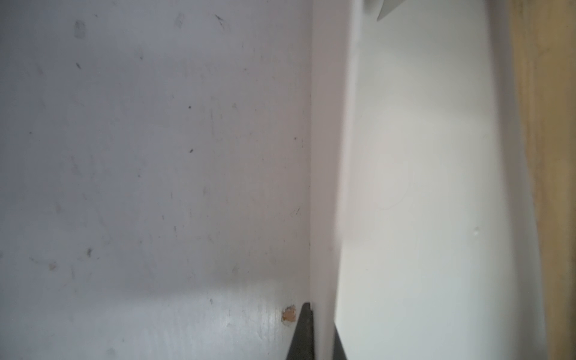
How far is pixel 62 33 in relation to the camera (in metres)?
0.091

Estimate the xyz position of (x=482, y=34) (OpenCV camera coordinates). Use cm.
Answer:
(10.5, -8.1, 11.4)

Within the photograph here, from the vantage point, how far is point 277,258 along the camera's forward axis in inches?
4.74

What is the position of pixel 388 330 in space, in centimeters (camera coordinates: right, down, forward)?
(5.3, 7.8, 11.7)

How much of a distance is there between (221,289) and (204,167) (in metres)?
0.066

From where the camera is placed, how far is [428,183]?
11.5cm

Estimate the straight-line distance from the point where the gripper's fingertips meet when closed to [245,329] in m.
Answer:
0.049

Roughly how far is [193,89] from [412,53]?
118 mm

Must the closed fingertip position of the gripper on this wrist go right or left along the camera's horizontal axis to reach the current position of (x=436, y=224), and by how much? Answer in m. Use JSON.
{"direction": "right", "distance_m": 0.080}

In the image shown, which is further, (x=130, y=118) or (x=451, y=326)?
(x=451, y=326)

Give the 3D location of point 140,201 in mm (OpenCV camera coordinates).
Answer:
(-80, 7, 103)

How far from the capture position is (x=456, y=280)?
0.120 m

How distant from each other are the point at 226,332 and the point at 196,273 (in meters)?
0.039

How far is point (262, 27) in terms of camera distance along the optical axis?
0.108m

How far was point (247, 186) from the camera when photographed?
0.374 ft

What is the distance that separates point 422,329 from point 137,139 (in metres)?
0.186

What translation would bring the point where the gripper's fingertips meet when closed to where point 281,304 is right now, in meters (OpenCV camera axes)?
(-0.010, 0.017, 0.028)

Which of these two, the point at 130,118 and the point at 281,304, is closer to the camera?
the point at 130,118

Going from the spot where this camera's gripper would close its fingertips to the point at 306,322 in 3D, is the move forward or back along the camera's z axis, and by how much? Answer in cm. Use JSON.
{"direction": "back", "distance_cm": 1.9}

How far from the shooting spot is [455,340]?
0.121 metres

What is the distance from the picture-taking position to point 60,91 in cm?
9.3

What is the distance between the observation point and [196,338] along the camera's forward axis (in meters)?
0.114

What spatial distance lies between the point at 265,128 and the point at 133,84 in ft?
0.219

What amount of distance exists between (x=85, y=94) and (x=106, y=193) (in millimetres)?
45
